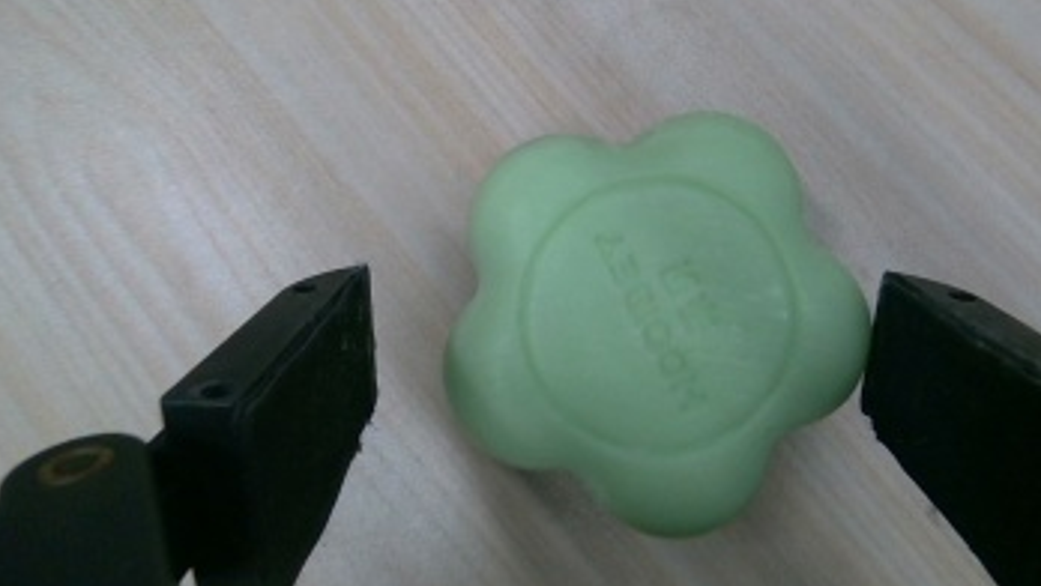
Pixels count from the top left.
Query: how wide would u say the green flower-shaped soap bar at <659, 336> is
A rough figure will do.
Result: approx. 56 mm
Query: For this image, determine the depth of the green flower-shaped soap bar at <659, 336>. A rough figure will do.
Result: approx. 91 mm
